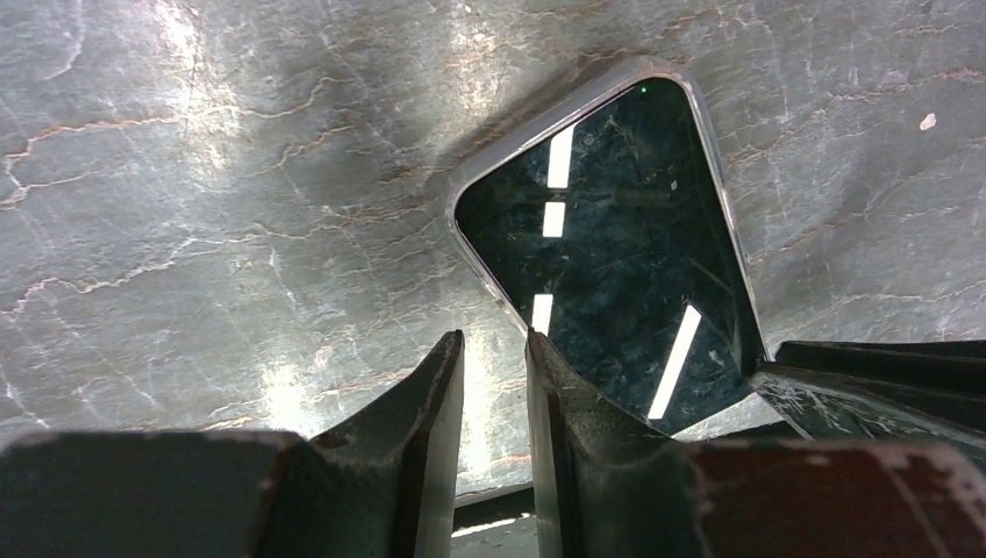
Prompt: How far ahead, along the approach direction, is the phone from the gripper fingers?
[a] 0.06 m
[b] 0.02 m
[c] 0.03 m
[d] 0.01 m
Response: c

Prompt: Must the end effector translate rightward to align with the phone?
[a] Yes
[b] No
Response: a

